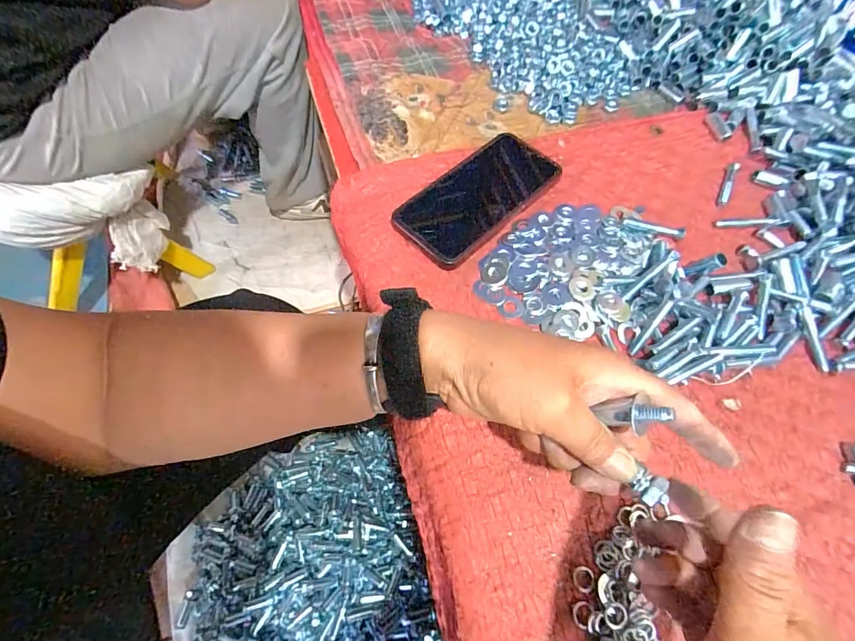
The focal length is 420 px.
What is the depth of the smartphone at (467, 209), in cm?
39.9
